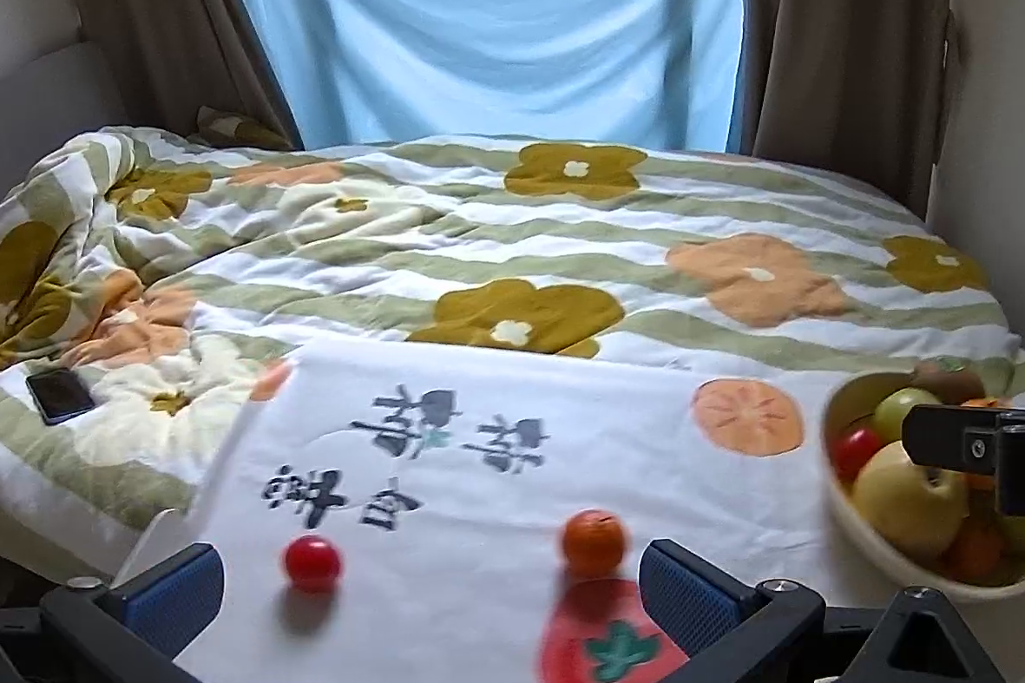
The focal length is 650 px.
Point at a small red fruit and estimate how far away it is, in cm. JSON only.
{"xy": [312, 561], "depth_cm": 32.6}
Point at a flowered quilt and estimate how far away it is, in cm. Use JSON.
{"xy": [528, 252], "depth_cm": 97.9}
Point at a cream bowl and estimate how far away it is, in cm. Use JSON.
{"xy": [876, 538], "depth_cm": 28.0}
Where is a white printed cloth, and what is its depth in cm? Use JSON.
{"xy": [486, 484], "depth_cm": 38.8}
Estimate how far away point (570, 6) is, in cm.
134.9
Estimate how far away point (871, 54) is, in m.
1.078
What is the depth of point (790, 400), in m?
0.419
